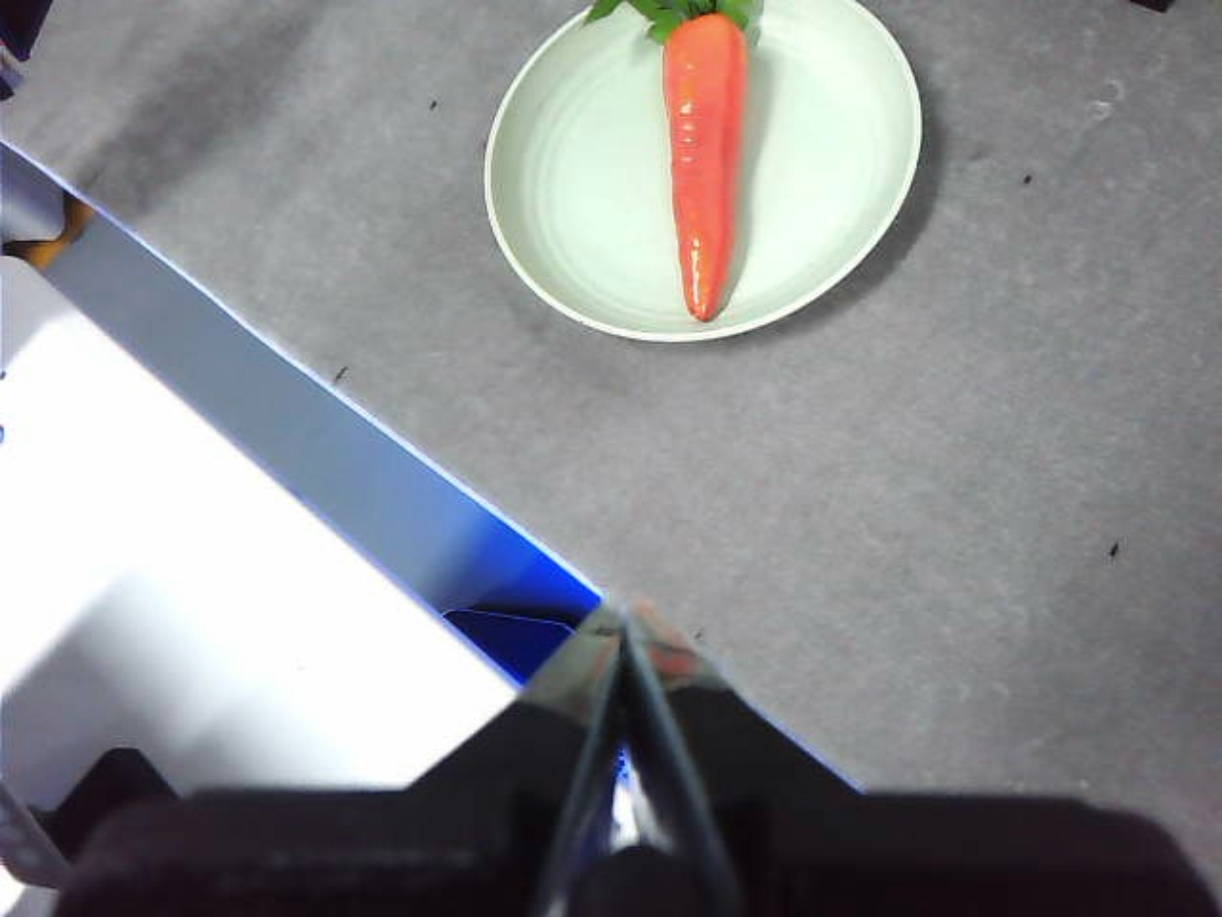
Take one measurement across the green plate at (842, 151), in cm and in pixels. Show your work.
Actual size ≈ 19.5 cm
Opposite edges: (486, 187), (916, 158)
Size in the image = √((916 − 486)² + (187 − 158)²) = 431 px
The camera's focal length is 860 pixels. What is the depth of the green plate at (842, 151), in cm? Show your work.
Depth = focal length × actual size / size in the image = 860 × 19.5 / 431 = 38.9 cm
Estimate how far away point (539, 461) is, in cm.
38.8
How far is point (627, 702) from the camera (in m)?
0.116
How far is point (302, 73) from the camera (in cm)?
48.7
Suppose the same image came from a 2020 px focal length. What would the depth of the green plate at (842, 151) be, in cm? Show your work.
Depth = focal length × actual size / size in the image = 2020 × 19.5 / 431 = 91.4 cm
